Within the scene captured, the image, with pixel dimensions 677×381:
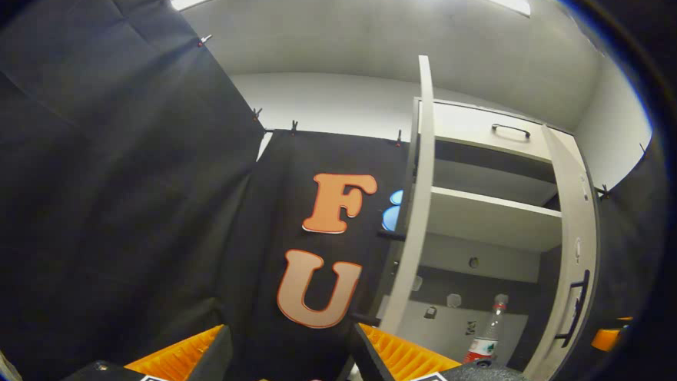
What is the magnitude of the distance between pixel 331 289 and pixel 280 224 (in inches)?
15.02

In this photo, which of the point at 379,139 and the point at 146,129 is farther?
the point at 379,139

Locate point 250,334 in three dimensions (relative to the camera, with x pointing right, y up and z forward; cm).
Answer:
(-36.2, -72.7, 86.3)

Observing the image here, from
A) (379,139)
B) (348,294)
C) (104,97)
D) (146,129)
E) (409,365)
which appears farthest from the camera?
(379,139)

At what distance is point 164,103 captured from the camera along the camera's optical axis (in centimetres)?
53.9

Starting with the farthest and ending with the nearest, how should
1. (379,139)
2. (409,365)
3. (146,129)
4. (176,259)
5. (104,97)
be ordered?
(379,139) > (176,259) > (146,129) > (104,97) > (409,365)

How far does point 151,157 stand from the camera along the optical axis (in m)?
0.53

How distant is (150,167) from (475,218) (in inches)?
33.56

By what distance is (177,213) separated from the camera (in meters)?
0.66

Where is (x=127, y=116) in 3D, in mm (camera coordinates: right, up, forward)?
(-513, 235, 425)

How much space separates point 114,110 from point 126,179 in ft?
0.69

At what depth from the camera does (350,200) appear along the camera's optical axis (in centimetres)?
101.1

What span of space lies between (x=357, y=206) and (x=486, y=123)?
2.030 feet

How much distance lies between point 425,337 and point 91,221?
96.7cm

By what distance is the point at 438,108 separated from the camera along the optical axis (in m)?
0.61

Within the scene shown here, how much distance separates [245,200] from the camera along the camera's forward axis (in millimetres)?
1031

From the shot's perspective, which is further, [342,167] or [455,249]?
[342,167]

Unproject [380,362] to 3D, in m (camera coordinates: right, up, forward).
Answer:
(0.026, -0.092, 0.090)

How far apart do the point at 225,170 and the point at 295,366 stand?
3.257ft

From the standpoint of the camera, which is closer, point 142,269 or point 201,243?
point 142,269

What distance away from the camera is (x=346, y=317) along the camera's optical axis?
828mm

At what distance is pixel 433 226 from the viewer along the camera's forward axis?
654 millimetres

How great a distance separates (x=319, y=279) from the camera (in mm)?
905
